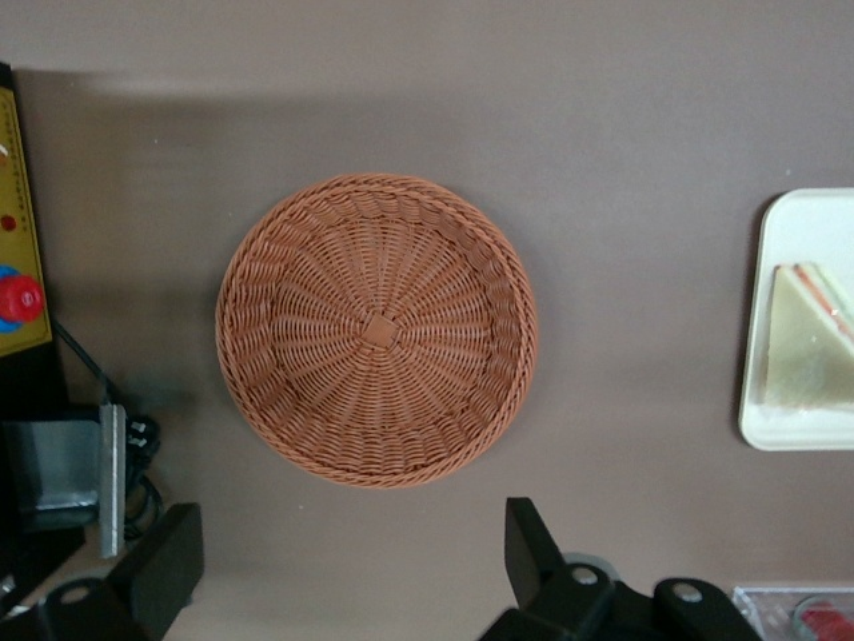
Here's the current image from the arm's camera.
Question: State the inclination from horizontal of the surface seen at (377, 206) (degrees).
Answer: about 57 deg

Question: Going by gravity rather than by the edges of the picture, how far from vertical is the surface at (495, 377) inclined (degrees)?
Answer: about 36 deg

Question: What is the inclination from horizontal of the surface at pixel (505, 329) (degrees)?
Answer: about 59 deg

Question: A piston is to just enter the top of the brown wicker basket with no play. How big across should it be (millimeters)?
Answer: about 274 mm

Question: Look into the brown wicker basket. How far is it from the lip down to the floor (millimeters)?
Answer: about 47 mm

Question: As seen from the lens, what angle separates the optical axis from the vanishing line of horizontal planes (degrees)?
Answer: about 79 deg

